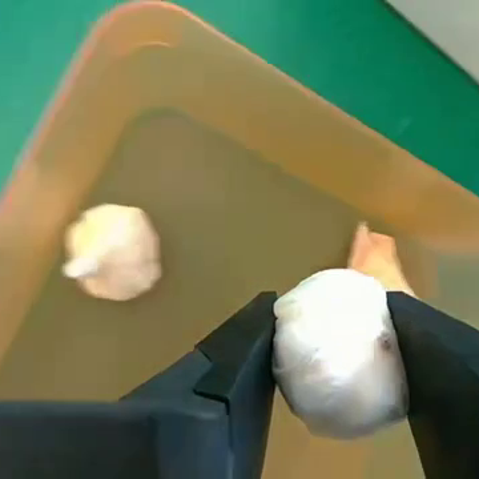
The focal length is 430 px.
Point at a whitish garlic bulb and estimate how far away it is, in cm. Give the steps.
Pixel: (337, 362)
Edges: (316, 274), (354, 437)
Apparent size = sqrt((354 - 316)^2 + (437 - 274)^2) = 167 px
Physical size: about 3.5 cm
Distance from the camera = focal length * physical size / apparent size = 430 * 3.5 / 167 = 9.0 cm
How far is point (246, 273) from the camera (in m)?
0.191
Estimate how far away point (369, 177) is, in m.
0.184
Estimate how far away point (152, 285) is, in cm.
17.9
